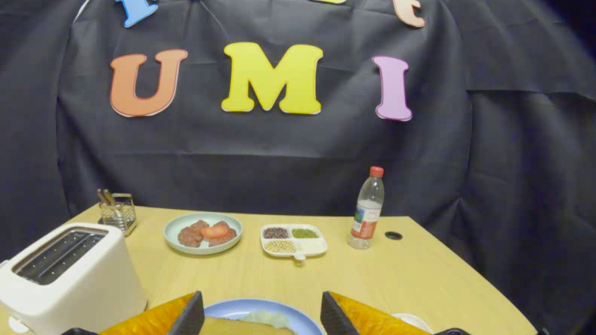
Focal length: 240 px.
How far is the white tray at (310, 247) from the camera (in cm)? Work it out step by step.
Real size ~ 16.4 cm
Edges: (260, 241), (325, 241)
Apparent size = 325 - 260 = 65 px
Distance = focal length * real size / apparent size = 240 * 16.4 / 65 = 60.6 cm
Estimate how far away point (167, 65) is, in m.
0.721
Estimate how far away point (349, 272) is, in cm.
48.3
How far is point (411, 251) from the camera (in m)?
0.553
